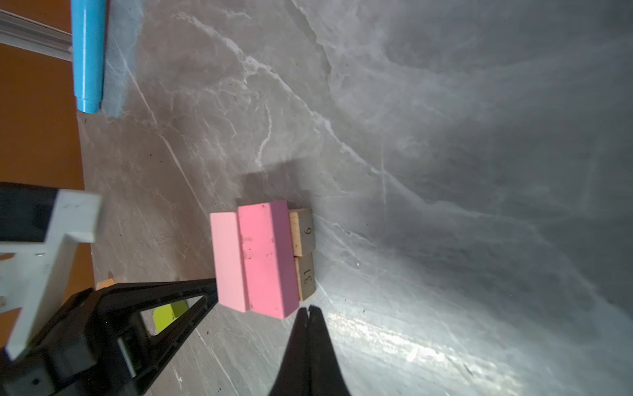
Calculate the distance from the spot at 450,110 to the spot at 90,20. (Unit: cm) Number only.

46.5

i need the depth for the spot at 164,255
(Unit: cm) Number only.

27.3

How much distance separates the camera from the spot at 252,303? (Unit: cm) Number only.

13.5

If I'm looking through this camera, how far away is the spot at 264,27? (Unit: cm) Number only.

15.3

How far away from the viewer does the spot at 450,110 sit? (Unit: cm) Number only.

9.5

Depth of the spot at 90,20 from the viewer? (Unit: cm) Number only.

30.9

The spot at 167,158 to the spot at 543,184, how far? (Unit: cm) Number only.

29.8

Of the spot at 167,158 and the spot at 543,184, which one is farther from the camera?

spot at 167,158

